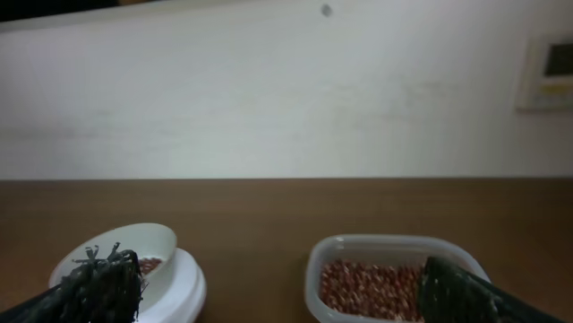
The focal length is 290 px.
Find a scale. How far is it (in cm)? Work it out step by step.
Location: (546, 89)
Opposite edges: (544, 36), (544, 109)
Apparent span = 109 - 36 = 73 px
Physical span ~ 12.6 cm
Distance = focal length * physical span / apparent span = 290 * 12.6 / 73 = 50.1 cm
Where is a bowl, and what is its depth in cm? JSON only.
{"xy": [148, 238], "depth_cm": 36.7}
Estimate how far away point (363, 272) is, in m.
0.309
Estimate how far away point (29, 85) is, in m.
0.697
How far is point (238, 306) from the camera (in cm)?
34.3
